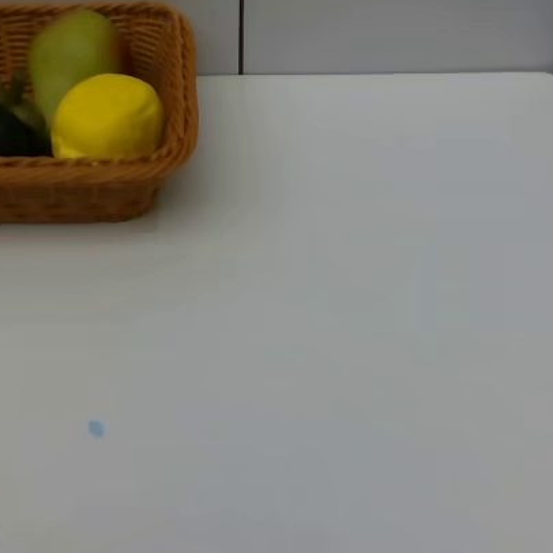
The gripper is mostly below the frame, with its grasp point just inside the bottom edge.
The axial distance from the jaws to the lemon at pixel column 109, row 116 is 41.7 cm.
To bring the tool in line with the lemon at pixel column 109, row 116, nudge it left.
